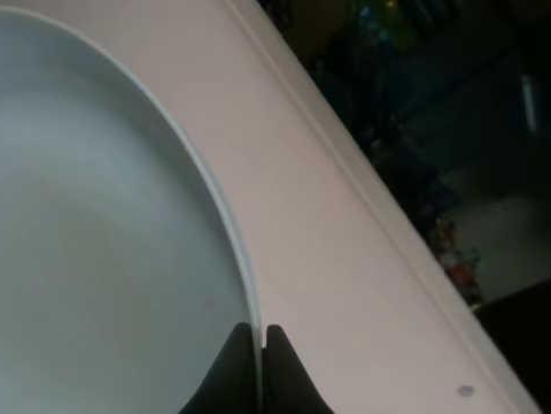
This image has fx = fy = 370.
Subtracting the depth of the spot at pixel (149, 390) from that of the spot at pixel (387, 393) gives 42.0 cm.
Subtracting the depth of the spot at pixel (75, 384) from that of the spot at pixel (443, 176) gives 190.2 cm.
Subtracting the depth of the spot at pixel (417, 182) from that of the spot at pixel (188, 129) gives -158.0 cm.
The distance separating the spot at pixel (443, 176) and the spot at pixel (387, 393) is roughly 171.7 cm.
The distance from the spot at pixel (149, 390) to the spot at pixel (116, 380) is 1.2 cm.
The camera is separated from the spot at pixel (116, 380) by 12.2 cm.
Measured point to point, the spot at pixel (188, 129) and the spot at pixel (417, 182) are 180.9 cm apart.
